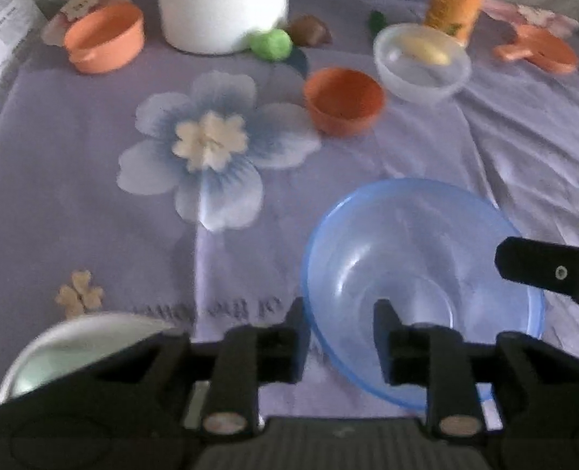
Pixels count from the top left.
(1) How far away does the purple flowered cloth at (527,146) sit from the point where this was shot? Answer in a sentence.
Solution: Judging by eye, the purple flowered cloth at (527,146) is 32.5 centimeters from the camera.
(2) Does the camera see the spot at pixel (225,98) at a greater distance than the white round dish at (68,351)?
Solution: Yes
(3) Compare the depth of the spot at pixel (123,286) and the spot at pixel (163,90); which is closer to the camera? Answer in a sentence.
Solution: Of the two, the spot at pixel (123,286) and the spot at pixel (163,90), the one nearest the camera is the spot at pixel (123,286).
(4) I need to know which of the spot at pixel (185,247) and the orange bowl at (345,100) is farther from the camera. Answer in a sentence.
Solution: In terms of distance to the camera, between the spot at pixel (185,247) and the orange bowl at (345,100) the larger belongs to the orange bowl at (345,100).
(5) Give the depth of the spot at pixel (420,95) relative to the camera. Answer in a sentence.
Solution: The spot at pixel (420,95) has a depth from the camera of 32.8 centimeters.
